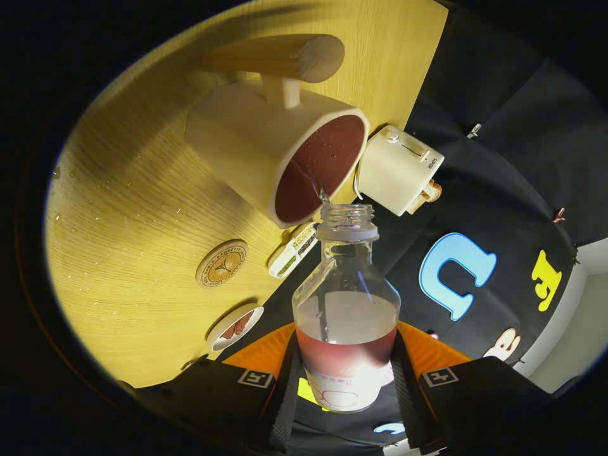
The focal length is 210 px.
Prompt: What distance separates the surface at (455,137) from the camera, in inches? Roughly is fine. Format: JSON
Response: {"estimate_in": 26}

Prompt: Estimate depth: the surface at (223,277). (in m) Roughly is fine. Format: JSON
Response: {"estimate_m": 0.29}

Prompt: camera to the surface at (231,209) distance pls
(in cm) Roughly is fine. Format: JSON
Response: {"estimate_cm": 25}

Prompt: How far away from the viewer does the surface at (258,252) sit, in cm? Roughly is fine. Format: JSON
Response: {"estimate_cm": 36}

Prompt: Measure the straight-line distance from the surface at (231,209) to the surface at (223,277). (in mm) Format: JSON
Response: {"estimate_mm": 120}

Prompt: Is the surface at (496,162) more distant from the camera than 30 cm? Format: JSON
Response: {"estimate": true}

